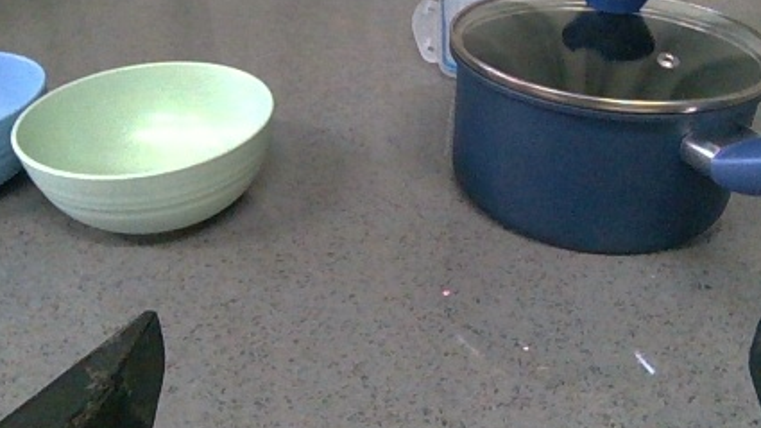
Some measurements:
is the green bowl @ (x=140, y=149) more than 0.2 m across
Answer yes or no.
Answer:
no
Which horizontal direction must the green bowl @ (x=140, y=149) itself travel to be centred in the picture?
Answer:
right
